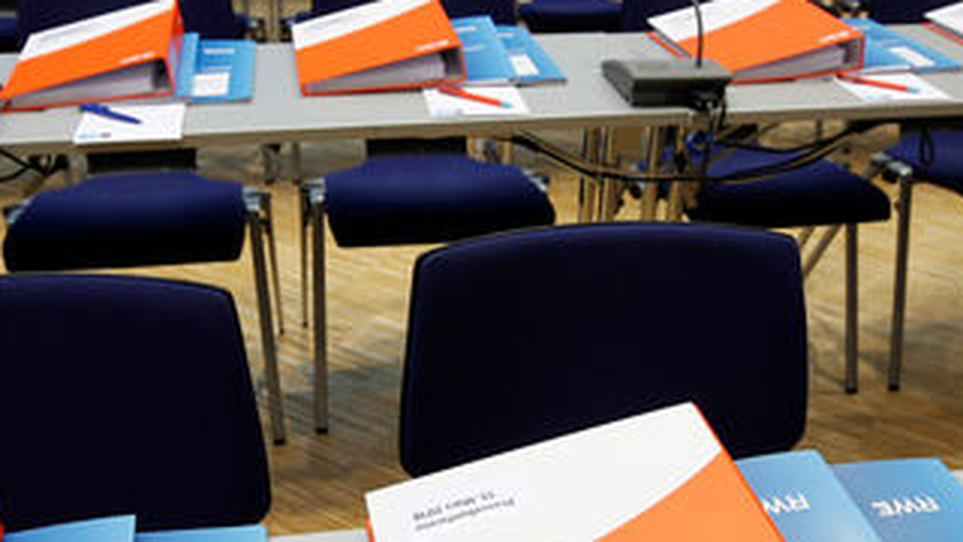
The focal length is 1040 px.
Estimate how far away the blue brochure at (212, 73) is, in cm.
229.9
